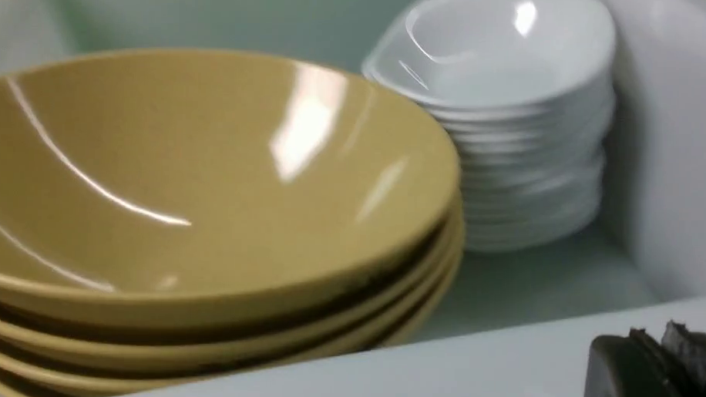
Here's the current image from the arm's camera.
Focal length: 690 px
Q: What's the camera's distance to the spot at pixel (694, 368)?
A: 98mm
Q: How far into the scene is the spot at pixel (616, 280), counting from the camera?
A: 380mm
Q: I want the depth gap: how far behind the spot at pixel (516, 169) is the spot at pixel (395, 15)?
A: 257mm
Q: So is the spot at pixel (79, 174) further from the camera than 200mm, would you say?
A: yes
